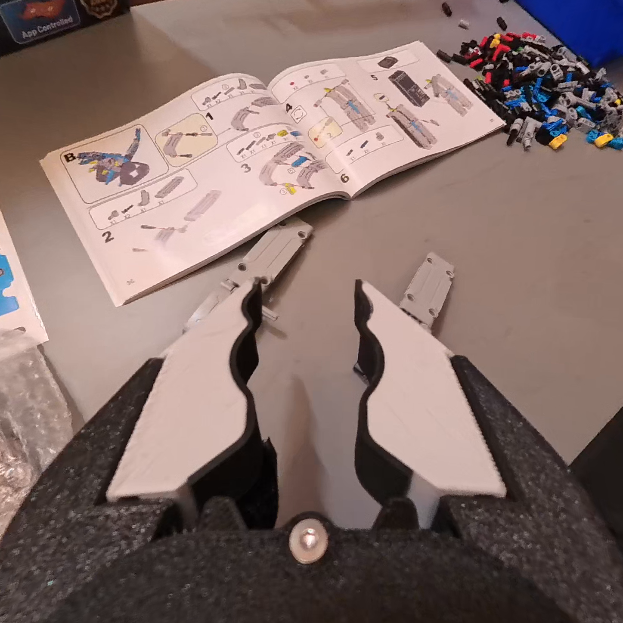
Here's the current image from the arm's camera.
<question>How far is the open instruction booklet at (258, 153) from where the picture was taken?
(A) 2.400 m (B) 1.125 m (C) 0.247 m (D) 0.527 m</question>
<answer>(C) 0.247 m</answer>
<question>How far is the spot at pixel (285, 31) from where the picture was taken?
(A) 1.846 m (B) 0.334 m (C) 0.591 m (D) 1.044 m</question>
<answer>(B) 0.334 m</answer>
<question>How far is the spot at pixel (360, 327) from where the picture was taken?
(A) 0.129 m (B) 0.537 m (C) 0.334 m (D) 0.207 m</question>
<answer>(A) 0.129 m</answer>
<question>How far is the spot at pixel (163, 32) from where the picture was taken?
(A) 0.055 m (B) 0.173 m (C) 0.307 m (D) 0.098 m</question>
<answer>(C) 0.307 m</answer>
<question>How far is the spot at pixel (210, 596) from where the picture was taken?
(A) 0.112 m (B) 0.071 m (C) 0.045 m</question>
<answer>(C) 0.045 m</answer>
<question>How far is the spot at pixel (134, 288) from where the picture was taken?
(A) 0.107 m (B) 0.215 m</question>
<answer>(B) 0.215 m</answer>
